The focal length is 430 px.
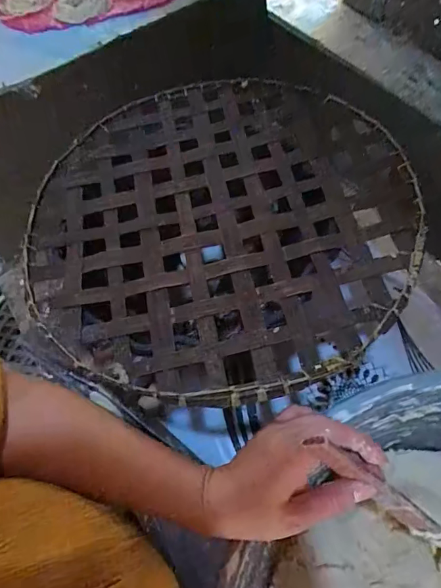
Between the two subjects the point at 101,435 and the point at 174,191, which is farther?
the point at 174,191

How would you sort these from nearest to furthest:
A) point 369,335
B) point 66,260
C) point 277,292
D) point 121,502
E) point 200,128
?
point 121,502, point 369,335, point 277,292, point 66,260, point 200,128

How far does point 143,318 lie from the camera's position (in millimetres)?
384

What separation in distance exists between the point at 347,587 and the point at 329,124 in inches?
17.62

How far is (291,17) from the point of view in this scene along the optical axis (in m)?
0.768

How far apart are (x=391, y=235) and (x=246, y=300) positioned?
0.143m

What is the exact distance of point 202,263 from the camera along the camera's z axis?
409mm

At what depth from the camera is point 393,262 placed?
37.0 centimetres

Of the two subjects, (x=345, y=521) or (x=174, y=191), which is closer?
(x=345, y=521)

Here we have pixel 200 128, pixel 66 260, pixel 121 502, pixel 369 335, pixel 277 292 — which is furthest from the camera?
pixel 200 128

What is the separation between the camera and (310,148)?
17.73 inches

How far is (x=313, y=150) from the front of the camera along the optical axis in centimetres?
44.7

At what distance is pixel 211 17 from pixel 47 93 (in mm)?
244

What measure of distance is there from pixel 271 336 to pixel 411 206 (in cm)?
17.9

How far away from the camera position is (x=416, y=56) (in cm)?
66.5

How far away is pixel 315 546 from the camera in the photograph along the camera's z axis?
1.306ft

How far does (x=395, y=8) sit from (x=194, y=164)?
0.469 metres

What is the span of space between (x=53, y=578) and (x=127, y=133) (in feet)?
1.431

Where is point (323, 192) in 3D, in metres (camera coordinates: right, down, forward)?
(0.100, -0.099, 0.415)

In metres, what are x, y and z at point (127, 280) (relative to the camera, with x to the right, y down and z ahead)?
(-0.088, -0.013, 0.412)

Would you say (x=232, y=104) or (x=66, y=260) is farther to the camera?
(x=232, y=104)

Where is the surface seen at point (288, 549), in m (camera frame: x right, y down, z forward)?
(0.065, 0.242, 0.407)

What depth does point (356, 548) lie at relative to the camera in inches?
15.30
